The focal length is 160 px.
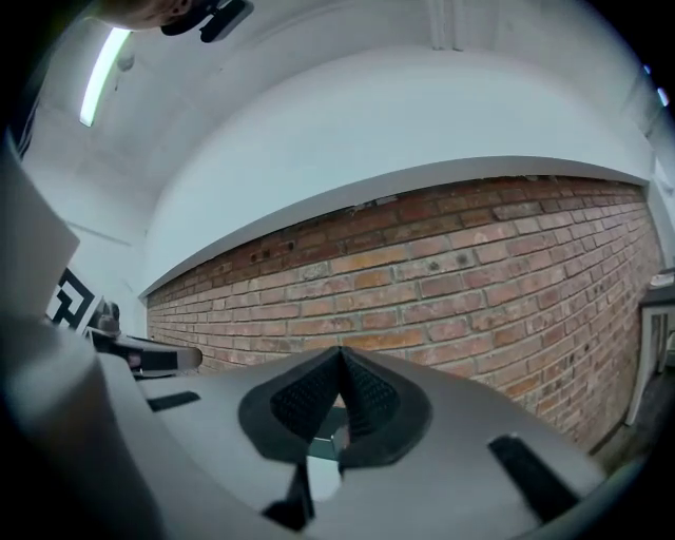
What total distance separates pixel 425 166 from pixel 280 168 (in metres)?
0.464

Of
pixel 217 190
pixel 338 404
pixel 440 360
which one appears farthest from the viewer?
pixel 217 190

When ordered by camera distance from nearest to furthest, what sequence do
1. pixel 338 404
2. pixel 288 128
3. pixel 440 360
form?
pixel 440 360 → pixel 338 404 → pixel 288 128

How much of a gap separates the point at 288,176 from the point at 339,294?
41.4 cm

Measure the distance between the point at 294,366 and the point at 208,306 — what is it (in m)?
0.915

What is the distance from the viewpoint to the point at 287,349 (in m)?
0.492

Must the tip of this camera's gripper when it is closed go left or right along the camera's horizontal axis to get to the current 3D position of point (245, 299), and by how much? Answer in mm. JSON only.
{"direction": "left", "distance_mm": 387}

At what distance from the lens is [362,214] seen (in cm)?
50.8

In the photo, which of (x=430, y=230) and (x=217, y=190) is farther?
(x=217, y=190)

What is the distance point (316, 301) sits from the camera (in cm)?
49.5

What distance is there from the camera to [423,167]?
0.332 meters

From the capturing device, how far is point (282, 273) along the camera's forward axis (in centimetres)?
56.4

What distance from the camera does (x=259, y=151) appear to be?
1.833 feet

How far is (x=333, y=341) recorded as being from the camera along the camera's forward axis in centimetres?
44.9

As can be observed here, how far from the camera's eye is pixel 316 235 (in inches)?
21.59

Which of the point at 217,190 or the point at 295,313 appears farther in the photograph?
the point at 217,190

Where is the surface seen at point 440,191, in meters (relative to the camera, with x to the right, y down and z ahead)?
(0.328, -0.256, 0.436)

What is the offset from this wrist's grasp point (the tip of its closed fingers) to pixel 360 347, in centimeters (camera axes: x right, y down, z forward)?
(6.5, 16.5, 31.5)

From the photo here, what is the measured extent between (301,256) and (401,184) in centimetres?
39.5

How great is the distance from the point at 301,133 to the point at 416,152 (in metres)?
0.450

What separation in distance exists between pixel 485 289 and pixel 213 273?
1.137 meters

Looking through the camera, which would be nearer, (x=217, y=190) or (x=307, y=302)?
(x=307, y=302)

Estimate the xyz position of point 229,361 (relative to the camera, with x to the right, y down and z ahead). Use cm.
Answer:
(-49.2, 40.8, 57.1)

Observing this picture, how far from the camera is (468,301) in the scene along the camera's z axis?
0.353m

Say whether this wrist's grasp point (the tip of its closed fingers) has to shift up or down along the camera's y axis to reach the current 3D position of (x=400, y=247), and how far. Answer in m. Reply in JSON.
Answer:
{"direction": "up", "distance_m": 0.120}

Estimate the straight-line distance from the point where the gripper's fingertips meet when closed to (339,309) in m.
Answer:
0.365

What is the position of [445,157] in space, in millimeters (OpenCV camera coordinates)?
(269, -285, 309)
